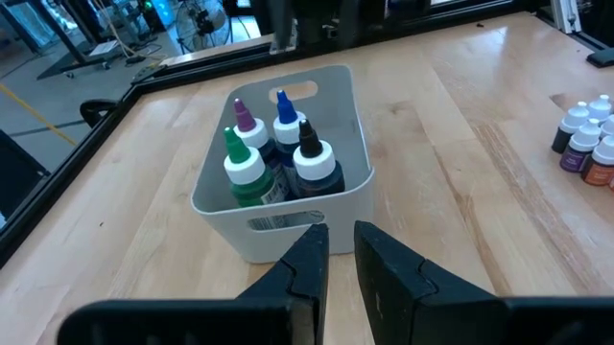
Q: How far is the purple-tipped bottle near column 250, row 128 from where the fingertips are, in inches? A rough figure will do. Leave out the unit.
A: 6
